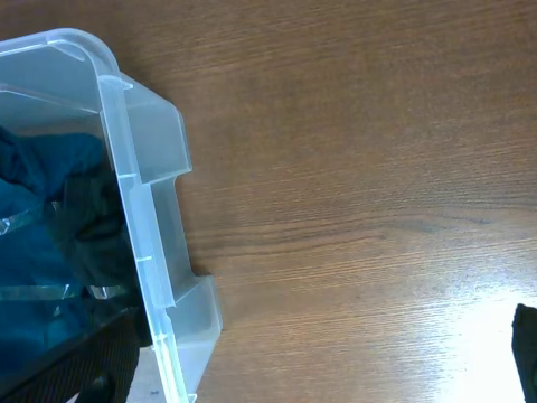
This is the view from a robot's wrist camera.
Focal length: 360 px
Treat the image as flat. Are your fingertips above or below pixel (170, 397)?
above

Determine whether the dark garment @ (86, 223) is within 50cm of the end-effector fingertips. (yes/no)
yes

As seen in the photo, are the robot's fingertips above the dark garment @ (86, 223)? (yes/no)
no

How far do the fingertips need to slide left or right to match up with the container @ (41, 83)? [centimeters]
left: 19.3cm

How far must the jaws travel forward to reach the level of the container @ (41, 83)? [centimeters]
19.7cm

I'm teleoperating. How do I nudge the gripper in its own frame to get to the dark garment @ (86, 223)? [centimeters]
left: 18.0cm, down: 6.6cm, forward: 18.2cm

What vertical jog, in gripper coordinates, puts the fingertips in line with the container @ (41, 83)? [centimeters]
up: 4.0cm

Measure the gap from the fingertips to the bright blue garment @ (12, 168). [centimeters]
29.3cm

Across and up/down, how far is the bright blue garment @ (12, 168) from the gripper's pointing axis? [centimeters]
left: 22.6cm, down: 2.0cm

